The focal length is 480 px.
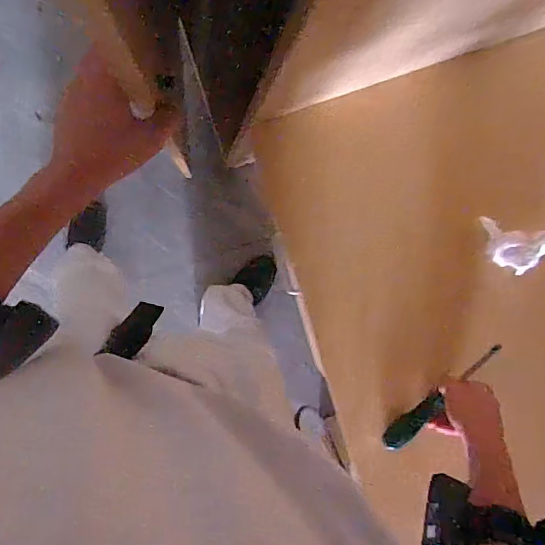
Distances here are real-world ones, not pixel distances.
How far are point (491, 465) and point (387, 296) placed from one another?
246 millimetres

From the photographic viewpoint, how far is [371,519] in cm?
29.1

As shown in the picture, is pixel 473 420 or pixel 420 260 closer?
pixel 473 420

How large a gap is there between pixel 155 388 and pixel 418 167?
507 mm

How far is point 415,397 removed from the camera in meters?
0.66

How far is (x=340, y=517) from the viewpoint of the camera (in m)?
0.29

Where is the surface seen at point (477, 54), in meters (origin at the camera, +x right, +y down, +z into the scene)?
(0.263, -0.283, 0.668)

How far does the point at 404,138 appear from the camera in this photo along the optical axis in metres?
0.71

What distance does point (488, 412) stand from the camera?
0.60 metres

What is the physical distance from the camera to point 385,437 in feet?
2.19

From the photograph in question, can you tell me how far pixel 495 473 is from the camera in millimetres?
542

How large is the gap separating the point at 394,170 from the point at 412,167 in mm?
25

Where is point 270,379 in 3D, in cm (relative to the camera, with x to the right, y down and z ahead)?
(-0.4, 11.7, 53.1)

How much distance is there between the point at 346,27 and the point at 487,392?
0.50 metres

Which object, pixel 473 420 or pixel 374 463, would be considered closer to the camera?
pixel 473 420

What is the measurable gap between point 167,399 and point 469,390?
16.49 inches

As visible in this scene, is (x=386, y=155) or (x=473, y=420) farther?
(x=386, y=155)

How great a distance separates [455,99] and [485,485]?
479 millimetres

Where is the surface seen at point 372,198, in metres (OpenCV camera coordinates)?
(0.141, -0.107, 0.727)

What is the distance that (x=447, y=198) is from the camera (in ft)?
2.26

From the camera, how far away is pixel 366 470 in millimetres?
665
